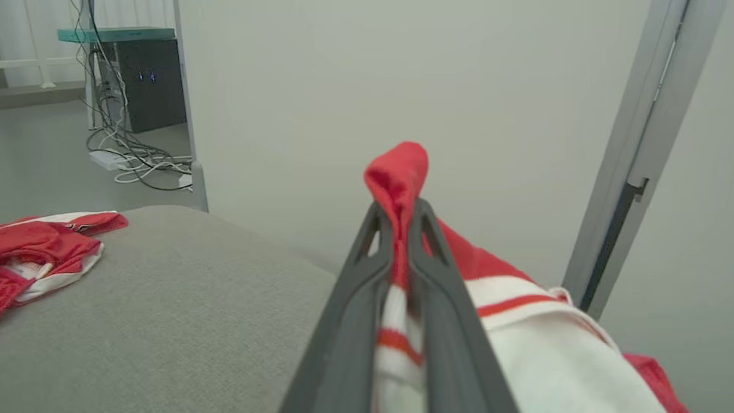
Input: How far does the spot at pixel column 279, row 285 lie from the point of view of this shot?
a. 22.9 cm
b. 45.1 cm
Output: b
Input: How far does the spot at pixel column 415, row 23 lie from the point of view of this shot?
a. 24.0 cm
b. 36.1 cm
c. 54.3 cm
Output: c
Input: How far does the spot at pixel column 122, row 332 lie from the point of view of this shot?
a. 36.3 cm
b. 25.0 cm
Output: a
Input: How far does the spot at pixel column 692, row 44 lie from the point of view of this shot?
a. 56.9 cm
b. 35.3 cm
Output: b
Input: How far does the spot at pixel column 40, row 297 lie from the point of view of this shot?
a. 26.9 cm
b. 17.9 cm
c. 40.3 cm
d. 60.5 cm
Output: c
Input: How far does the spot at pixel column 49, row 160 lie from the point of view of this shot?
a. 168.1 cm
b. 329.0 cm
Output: a
